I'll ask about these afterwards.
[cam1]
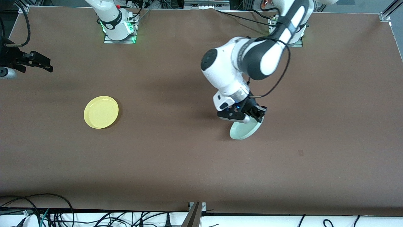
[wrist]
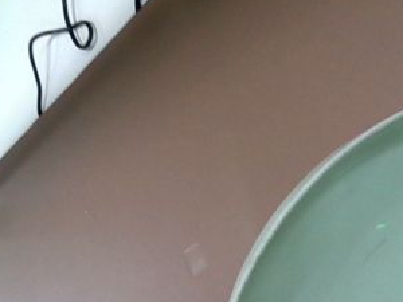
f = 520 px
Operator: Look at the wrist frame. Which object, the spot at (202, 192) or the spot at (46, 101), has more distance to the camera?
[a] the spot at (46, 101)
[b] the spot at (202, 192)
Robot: a
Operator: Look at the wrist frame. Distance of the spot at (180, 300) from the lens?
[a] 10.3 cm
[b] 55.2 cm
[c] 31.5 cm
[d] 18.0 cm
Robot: b
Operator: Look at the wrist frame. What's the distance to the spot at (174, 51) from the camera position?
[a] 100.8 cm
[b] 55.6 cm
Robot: b
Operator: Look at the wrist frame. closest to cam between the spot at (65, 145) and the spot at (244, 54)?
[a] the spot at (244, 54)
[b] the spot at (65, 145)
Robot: a
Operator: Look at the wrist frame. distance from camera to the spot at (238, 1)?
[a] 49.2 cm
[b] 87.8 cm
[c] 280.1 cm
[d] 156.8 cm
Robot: a
